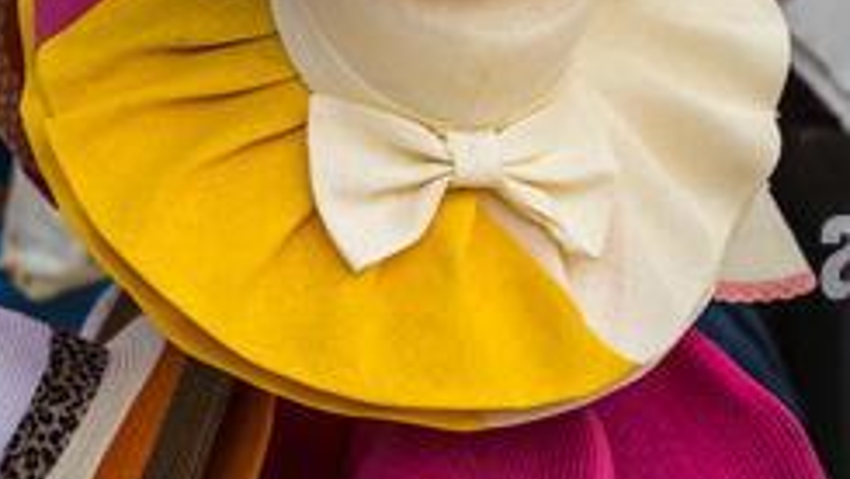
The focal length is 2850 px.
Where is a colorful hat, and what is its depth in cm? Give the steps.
Position in the image: (397, 130)
Endpoints: (22, 32), (799, 255)
Apparent size = sqrt((799 - 22)^2 + (255 - 32)^2) = 808 px
Real size: about 48.2 cm
Depth = focal length * real size / apparent size = 2850 * 48.2 / 808 = 170.0 cm
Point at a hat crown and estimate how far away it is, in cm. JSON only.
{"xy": [431, 12], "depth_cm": 166.8}
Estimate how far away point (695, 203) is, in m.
1.746
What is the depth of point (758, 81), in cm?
178.7
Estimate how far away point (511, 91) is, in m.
1.701
